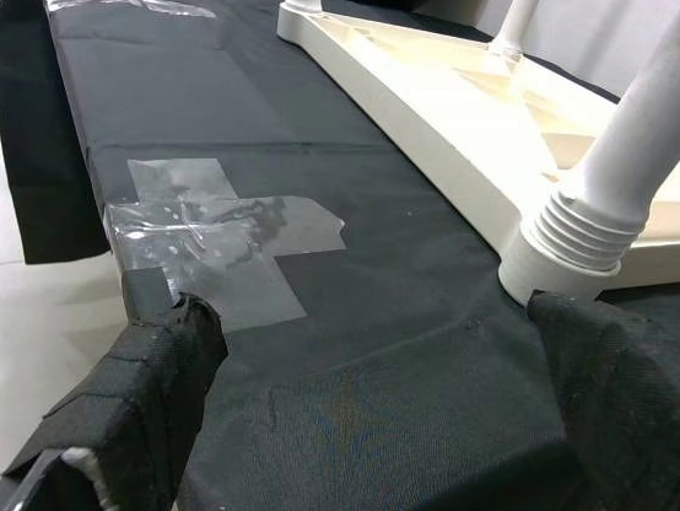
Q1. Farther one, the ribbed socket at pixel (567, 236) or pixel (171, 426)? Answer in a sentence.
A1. Between pixel (171, 426) and the ribbed socket at pixel (567, 236), the one that lies farther from the camera is the ribbed socket at pixel (567, 236).

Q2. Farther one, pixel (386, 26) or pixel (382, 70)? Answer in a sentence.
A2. Between pixel (382, 70) and pixel (386, 26), the one that lies farther from the camera is pixel (386, 26).

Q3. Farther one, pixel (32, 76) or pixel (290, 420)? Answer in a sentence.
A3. Between pixel (290, 420) and pixel (32, 76), the one that lies farther from the camera is pixel (32, 76).

